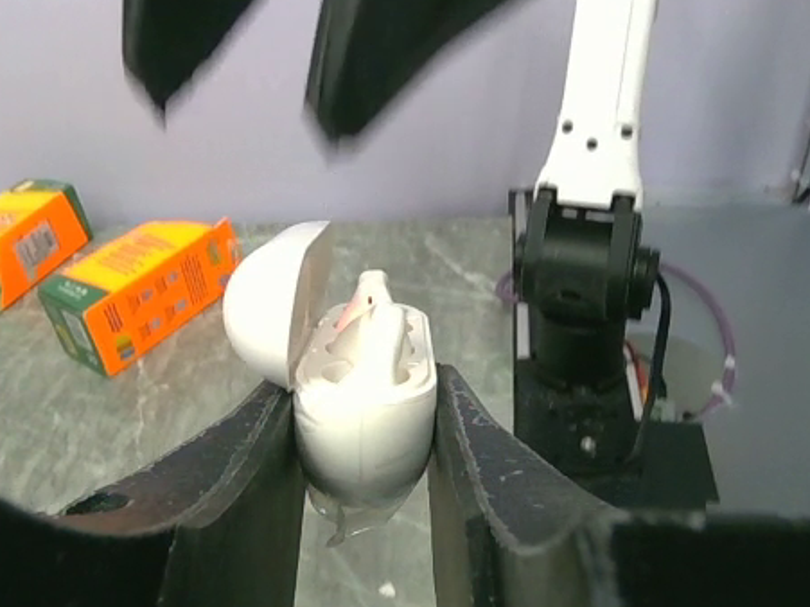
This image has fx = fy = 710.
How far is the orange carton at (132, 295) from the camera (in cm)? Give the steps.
Physical size ≈ 17.1 cm
Edge pixels: (60, 337), (234, 237)
Size in the image = √((234 - 60)² + (337 - 237)²) = 201 px
Distance from the camera = focal length × physical size / size in the image = 710 × 17.1 / 201 = 60.4 cm
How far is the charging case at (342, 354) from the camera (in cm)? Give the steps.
Physical size ≈ 4.8 cm
Edge pixels: (276, 237), (415, 482)
Size in the image = √((415 - 276)² + (482 - 237)²) = 282 px
Distance from the camera = focal length × physical size / size in the image = 710 × 4.8 / 282 = 12.1 cm
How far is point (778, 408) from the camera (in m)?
0.485
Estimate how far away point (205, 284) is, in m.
0.640
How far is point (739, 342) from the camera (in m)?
0.543
